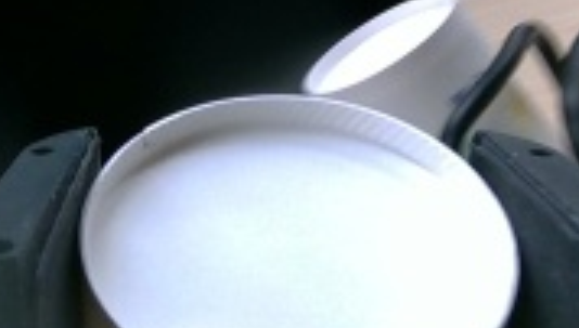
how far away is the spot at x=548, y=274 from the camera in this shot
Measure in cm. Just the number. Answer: 8.5
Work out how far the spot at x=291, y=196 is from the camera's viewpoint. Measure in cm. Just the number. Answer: 9.2
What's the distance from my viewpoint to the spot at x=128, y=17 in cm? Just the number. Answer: 128.2
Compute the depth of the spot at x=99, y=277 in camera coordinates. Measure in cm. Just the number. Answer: 7.9
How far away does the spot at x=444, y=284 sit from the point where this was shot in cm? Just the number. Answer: 8.3
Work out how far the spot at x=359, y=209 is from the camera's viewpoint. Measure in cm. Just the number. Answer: 9.2
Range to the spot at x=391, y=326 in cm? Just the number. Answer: 7.9
